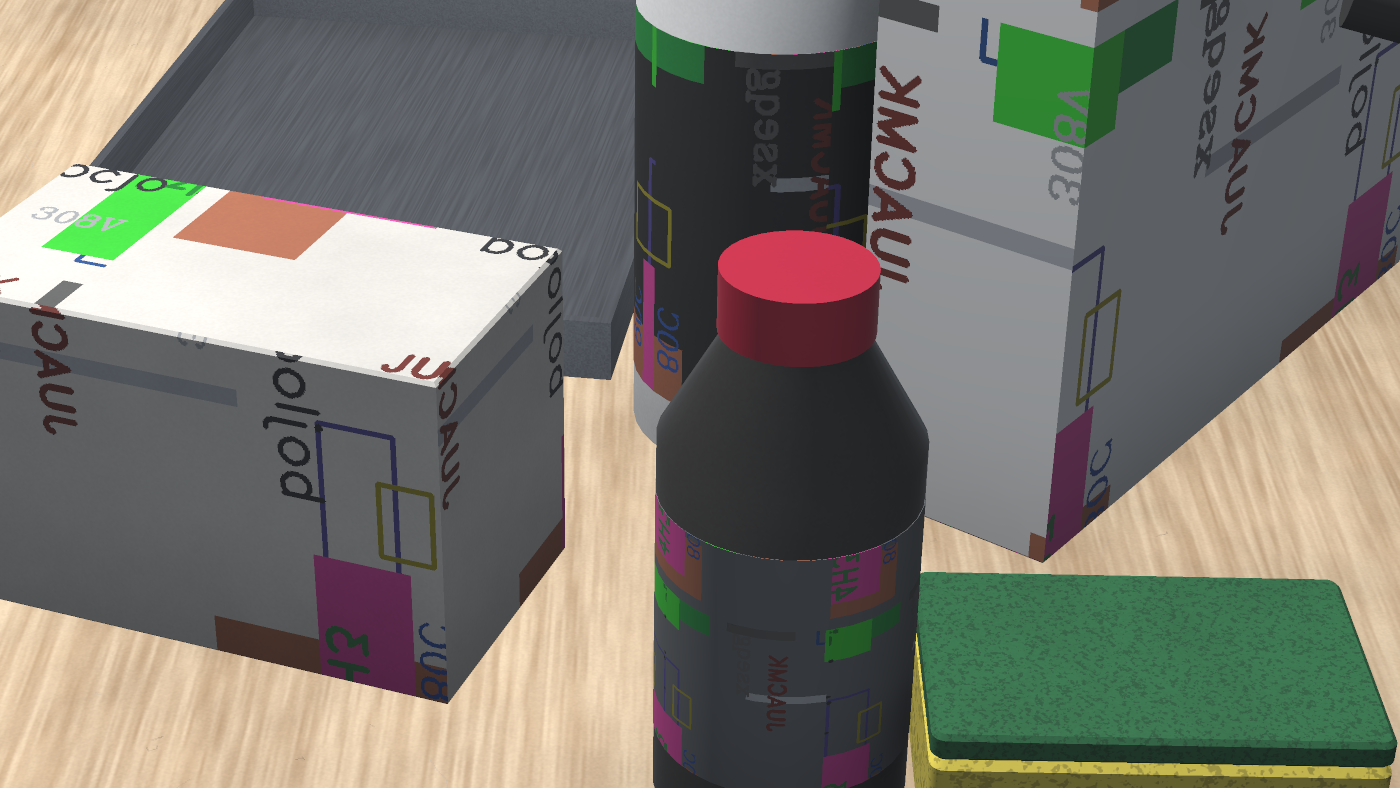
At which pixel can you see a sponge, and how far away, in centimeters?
[1142,684], 50.7 centimeters

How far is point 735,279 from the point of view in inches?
18.53

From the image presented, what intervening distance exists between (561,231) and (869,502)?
0.29 meters

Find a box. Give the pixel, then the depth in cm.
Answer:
(277, 426), 53.2 cm

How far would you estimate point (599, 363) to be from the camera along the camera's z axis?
26.61 inches

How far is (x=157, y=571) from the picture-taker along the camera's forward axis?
1.847 ft

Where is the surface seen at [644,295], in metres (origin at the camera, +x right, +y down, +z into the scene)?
(-0.014, -0.024, 0.635)

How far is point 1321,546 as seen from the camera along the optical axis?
2.013 ft

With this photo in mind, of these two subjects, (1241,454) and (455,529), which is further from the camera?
(1241,454)

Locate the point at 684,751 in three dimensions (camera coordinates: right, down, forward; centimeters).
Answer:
(-0.3, 7.0, 50.9)

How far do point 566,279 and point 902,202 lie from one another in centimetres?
15.8

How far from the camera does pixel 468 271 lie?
557 mm

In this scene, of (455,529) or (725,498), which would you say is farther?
(455,529)

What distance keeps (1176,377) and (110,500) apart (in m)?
0.26

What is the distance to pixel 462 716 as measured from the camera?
549 mm

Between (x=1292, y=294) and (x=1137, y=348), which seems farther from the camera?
(x=1292, y=294)

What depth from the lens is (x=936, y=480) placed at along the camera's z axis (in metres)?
0.61

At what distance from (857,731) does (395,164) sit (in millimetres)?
340

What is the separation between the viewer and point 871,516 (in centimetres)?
47.7
